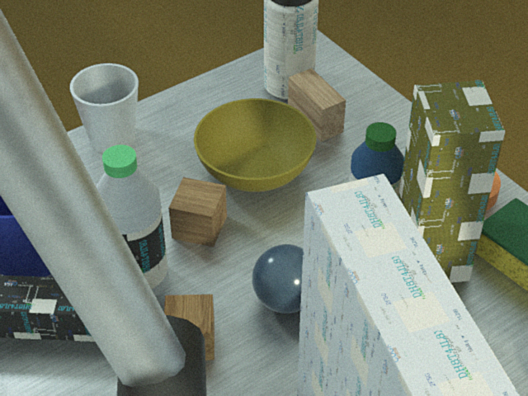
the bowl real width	0.13 m
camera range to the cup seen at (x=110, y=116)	1.04 m
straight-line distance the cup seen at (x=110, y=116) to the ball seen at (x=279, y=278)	0.29 m
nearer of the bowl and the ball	the ball
